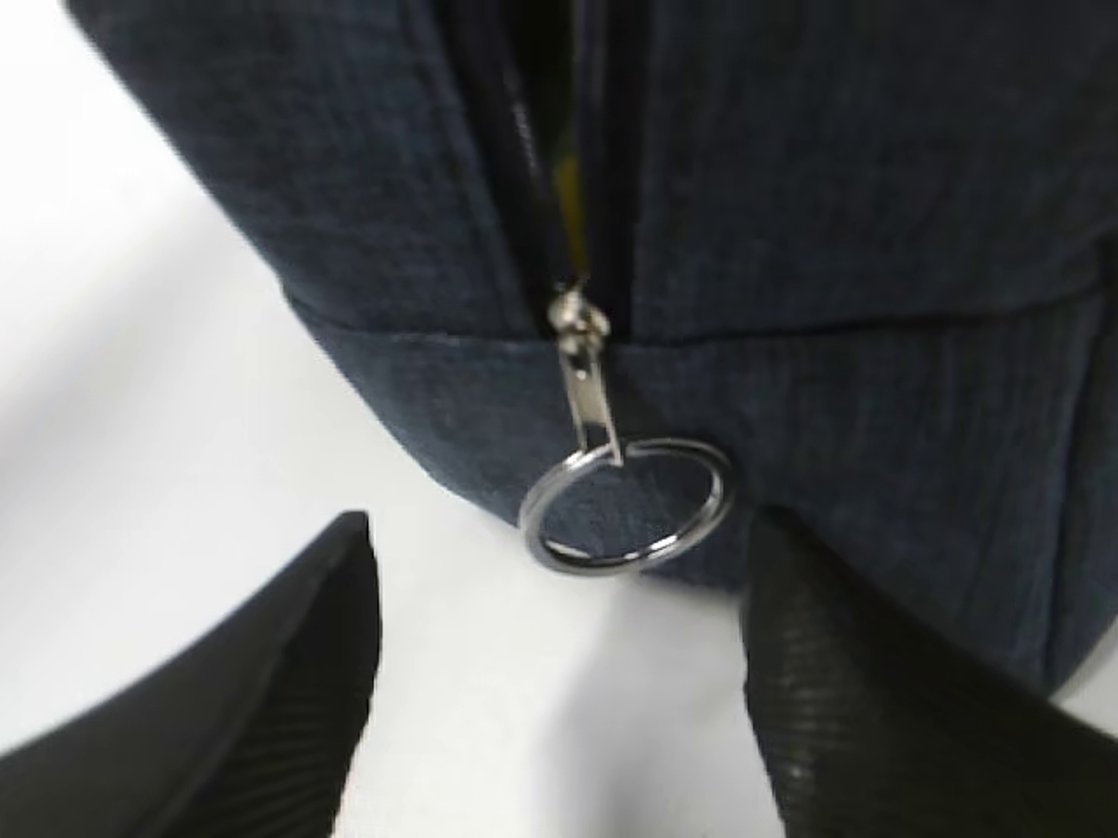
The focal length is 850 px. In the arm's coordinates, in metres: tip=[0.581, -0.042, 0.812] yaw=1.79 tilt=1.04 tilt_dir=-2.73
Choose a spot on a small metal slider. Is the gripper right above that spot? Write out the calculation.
Small metal slider: pixel (572, 322)
Where the gripper would land: (641, 670)
Gap right in the picture ≈ 0.014 m (as if seen from straight overhead; perspective puts the point's pixel left of the landing spot)
Gap up in the picture ≈ 0.015 m
Picture right, in the arm's axes = (cos(yaw), sin(yaw)) = (cos(1.79), sin(1.79)) = (-0.217, 0.976)
Picture up, in the arm's axes = (-sin(yaw), cos(yaw)) = (-0.976, -0.217)
Move = gap right × picture right + gap up × picture up = 0.014 × (-0.217, 0.976) + 0.015 × (-0.976, -0.217) = (-0.018, 0.010) m
New position = tip + move = (0.581, -0.042) + (-0.018, 0.010) = (0.563, -0.032) m
Distance to move = √((-0.018)² + 0.010²) = 0.021 m
Lined up (within 0.02 m)? 0.021 ≥ 0.02, so no
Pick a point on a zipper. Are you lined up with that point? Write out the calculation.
Zipper: pixel (533, 157)
Where the gripper would land: (641, 670)
Gap right in the picture ≈ 0.016 m (as if seen from straight overhead; perspective puts the point's pixel left of the landing spot)
Gap up in the picture ≈ 0.020 m
Picture right, in the arm's axes = (cos(yaw), sin(yaw)) = (cos(1.79), sin(1.79)) = (-0.217, 0.976)
Picture up, in the arm's axes = (-sin(yaw), cos(yaw)) = (-0.976, -0.217)
Move = gap right × picture right + gap up × picture up = 0.016 × (-0.217, 0.976) + 0.020 × (-0.976, -0.217) = (-0.023, 0.011) m
New position = tip + move = (0.581, -0.042) + (-0.023, 0.011) = (0.558, -0.031) m
Distance to move = √((-0.023)² + 0.011²) = 0.025 m
Lined up (within 0.02 m)? 0.025 ≥ 0.02, so no
